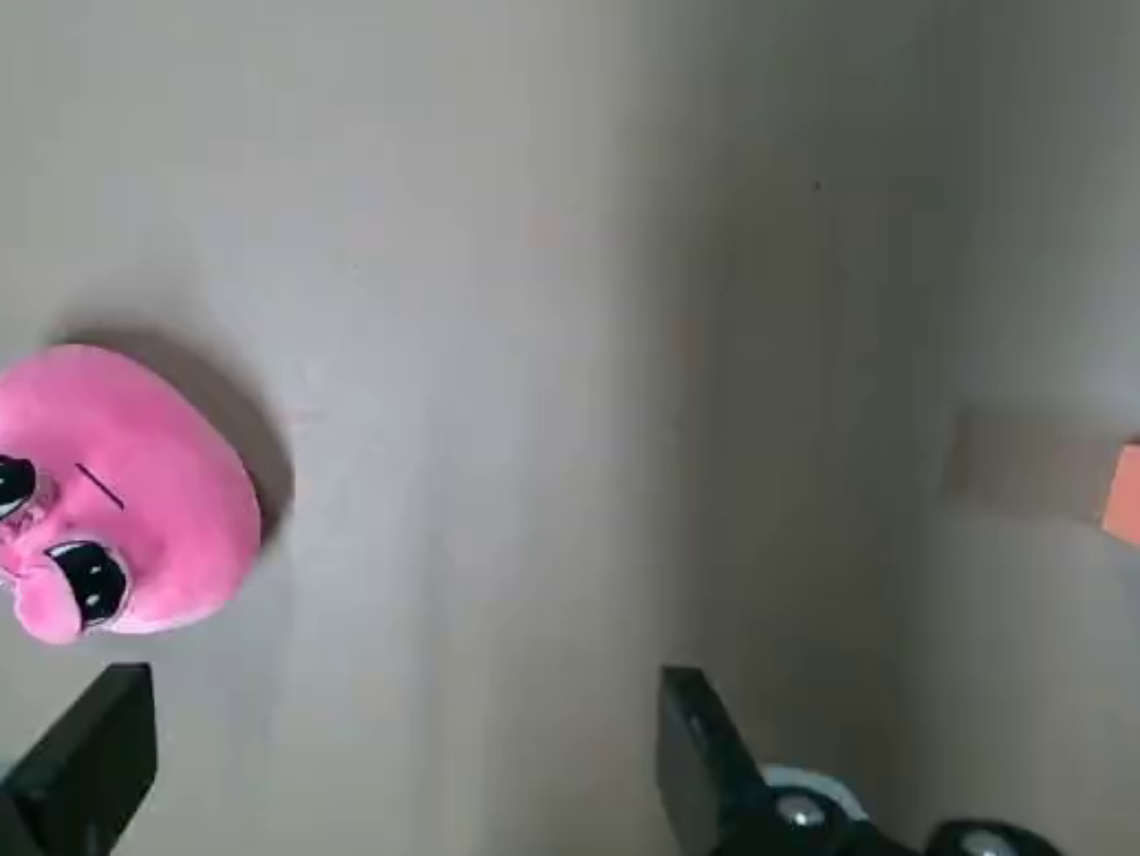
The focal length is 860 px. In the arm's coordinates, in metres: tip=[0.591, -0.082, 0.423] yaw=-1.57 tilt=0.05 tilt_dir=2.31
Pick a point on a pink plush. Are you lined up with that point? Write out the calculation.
Pink plush: pixel (102, 523)
Where the gripper would land: (480, 373)
Gap right in the picture: about -0.205 m
Gap up in the picture: about -0.066 m
Picture right, in the arm's axes = (cos(yaw), sin(yaw)) = (cos(-1.57), sin(-1.57)) = (0.001, -1.000)
Picture up, in the arm's axes = (-sin(yaw), cos(yaw)) = (1.000, 0.001)
Move = gap right * picture right + gap up * picture up = -0.205 * (0.001, -1.000) + (-0.066) * (1.000, 0.001) = (-0.066, 0.205) m
Target = tip + move = (0.591, -0.082) + (-0.066, 0.205) = (0.525, 0.123) m
Length of the move = sqrt((-0.066)^2 + 0.205^2) = 0.215 m
Lined up (within 0.02 m)? 0.215 >= 0.02, so no
